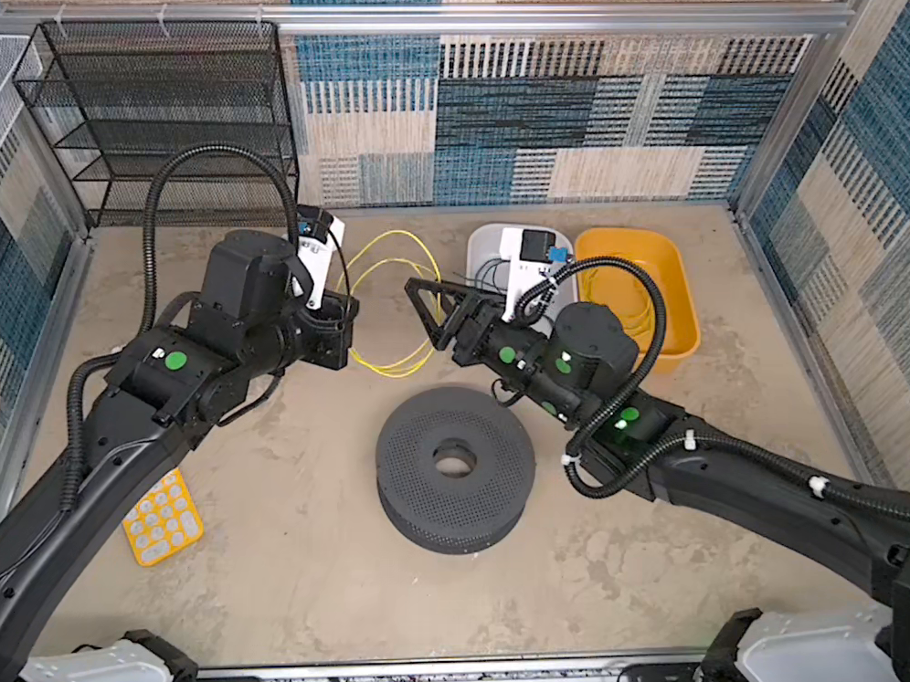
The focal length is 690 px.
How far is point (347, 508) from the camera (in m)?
0.890
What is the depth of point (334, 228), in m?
0.656
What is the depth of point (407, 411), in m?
0.921
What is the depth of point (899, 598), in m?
0.431
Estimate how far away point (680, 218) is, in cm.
126.8
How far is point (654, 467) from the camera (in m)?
0.567
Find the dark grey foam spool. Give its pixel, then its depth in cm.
(455, 514), 81.9 cm
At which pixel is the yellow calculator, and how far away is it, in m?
(167, 521), 0.867 m
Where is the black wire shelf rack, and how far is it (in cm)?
(111, 105), 110.1 cm
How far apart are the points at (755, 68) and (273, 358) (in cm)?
92.4
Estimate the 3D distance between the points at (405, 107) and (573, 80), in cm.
27.0
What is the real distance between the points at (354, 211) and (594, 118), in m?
0.446
